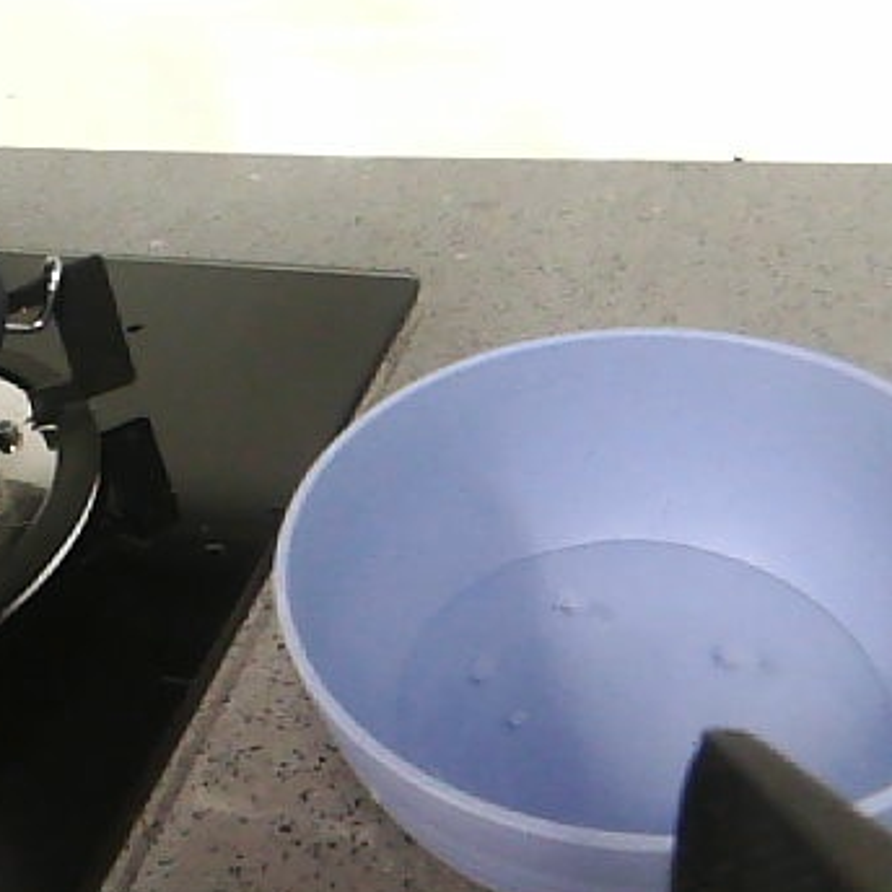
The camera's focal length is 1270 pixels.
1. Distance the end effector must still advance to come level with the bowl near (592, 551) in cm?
Estimated 20.8 centimetres.
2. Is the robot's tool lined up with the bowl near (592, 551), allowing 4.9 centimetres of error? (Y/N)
N
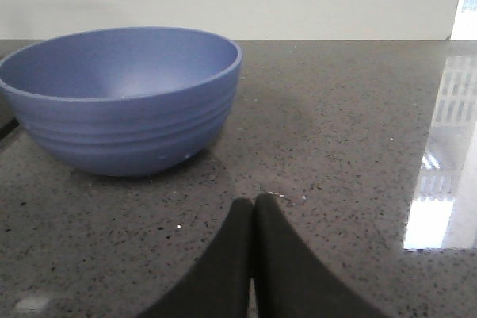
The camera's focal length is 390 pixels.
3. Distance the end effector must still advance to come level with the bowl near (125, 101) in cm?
Estimated 8.4 centimetres.
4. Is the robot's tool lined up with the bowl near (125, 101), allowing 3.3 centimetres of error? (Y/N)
N
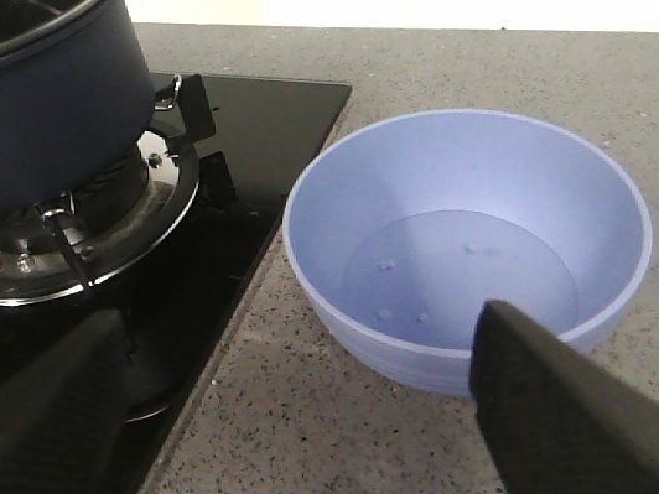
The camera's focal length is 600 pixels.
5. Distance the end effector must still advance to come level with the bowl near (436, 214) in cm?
Estimated 20.8 centimetres.
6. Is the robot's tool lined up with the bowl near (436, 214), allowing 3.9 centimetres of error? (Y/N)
N
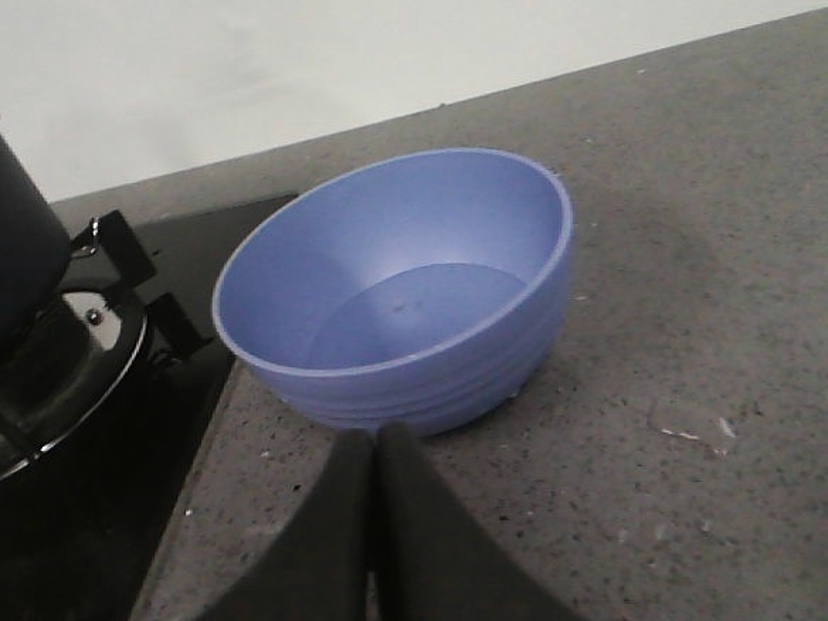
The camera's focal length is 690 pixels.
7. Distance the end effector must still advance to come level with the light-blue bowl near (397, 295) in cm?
Estimated 22.7 centimetres.
